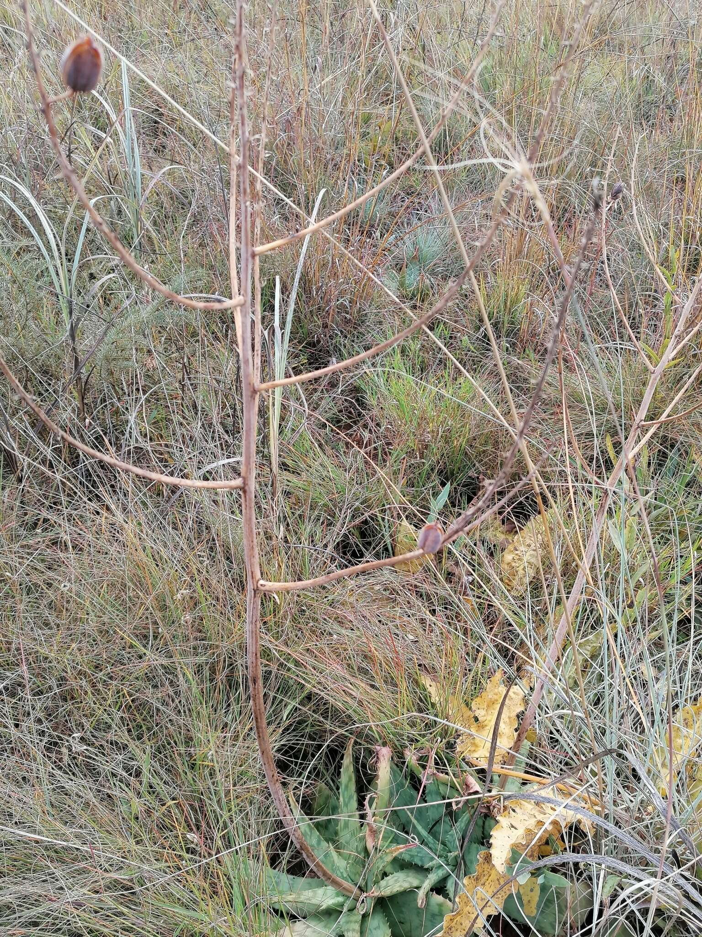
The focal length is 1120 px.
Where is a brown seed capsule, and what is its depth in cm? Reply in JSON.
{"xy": [82, 65], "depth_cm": 56.4}
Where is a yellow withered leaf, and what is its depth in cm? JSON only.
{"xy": [529, 828], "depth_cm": 83.8}
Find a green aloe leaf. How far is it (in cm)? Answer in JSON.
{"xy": [350, 819], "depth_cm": 86.4}
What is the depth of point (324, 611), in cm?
103.1
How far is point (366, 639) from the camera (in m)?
0.988
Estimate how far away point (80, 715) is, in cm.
95.0
